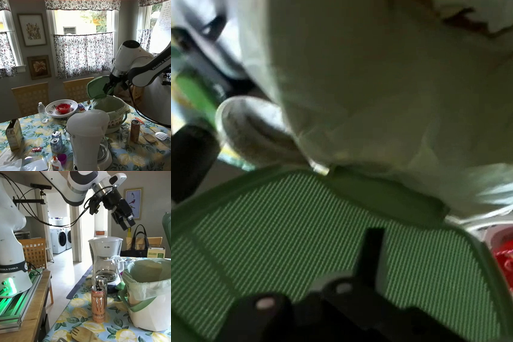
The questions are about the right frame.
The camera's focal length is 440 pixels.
> How far into the scene is the point at column 481, row 30, counting from the camera? Use cm. Roughly is fine. Digits only.
46
> Please report the distance between the lens and the bag at column 427, row 89. Use cm. Roughly is fine. Digits only.
39
> how far is the bag at column 427, row 89 from the point at column 303, row 218 in real life
Use cm. Roughly is fine. Digits only.
16
> Out of the point at column 310, row 188 and the point at column 256, row 20, which is closer in?
point at column 256, row 20
> What's the camera depth reading for the point at column 372, row 117? Use cm. Roughly is fine. Digits only.
39
> What's the depth of the point at column 303, row 218 in this frame? Use cm. Roughly is fine. Digits only.
37
> I want to know how far the point at column 491, row 277 is from the camera. Use cm. Roughly is fine. Digits only.
35
> Given 21 centimeters, is the point at column 271, row 225 nearer the camera than that?
No
